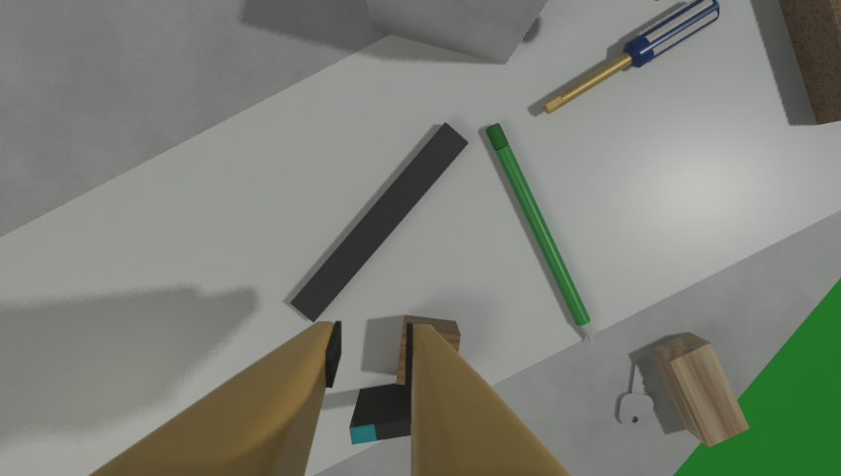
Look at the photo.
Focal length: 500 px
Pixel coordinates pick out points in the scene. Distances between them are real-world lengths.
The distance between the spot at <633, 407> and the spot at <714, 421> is 1.7 in.
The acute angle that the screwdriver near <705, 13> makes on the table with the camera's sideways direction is 32 degrees.
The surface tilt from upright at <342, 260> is 90 degrees.
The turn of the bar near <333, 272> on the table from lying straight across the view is 49 degrees.
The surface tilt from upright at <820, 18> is 0 degrees.
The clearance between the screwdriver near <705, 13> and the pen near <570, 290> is 1.0 in.
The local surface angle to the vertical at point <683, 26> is 82 degrees.
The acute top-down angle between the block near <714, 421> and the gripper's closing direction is 62 degrees.
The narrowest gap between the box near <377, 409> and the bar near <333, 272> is 2.0 in.
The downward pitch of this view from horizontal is 86 degrees.
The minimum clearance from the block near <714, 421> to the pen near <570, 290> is 1.5 in.
